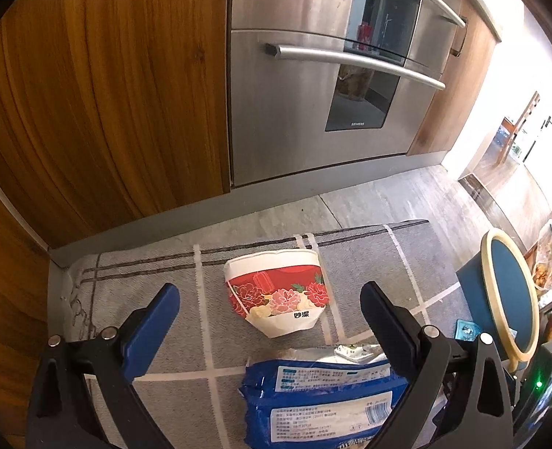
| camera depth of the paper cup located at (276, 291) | 195 mm |
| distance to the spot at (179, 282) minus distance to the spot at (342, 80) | -133 mm |
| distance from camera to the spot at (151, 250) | 230 mm |
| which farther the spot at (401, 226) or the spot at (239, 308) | The spot at (401, 226) |
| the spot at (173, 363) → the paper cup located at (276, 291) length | 121 mm |
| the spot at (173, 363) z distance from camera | 165 mm |
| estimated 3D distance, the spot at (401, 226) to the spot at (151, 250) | 329 mm |
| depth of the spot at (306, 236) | 263 mm |
